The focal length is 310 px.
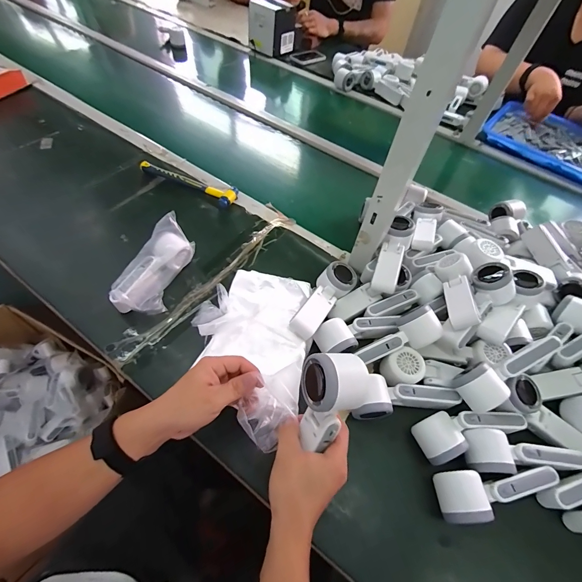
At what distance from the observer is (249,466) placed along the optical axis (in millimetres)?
592

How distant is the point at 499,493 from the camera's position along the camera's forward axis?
15.72 inches

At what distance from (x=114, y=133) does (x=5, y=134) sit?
0.826 ft

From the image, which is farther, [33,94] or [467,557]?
[33,94]

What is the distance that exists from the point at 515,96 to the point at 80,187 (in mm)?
1383

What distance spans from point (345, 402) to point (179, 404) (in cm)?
18.0

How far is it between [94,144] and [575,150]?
1.387m

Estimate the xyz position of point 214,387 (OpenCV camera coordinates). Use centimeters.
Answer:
(-8.7, 11.0, 35.6)

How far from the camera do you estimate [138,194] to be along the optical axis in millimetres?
714

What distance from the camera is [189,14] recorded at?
1413 mm

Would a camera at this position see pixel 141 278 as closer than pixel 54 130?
Yes

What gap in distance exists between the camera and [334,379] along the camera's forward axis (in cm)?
30.9

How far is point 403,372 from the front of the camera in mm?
471

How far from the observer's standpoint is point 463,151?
3.298 ft

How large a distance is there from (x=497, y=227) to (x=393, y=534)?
63.1 centimetres

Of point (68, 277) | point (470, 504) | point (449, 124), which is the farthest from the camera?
point (449, 124)

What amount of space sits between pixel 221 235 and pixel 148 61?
0.924 meters

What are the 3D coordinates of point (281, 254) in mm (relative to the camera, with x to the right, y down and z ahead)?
(-19, -73, 631)

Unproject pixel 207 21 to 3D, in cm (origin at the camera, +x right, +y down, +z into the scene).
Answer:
(-37.3, -120.7, 139.7)

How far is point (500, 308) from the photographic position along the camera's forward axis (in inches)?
20.44

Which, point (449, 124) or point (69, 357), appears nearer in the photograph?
point (69, 357)

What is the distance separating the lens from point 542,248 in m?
0.620

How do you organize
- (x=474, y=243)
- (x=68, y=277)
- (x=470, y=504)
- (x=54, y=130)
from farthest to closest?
(x=54, y=130), (x=68, y=277), (x=474, y=243), (x=470, y=504)
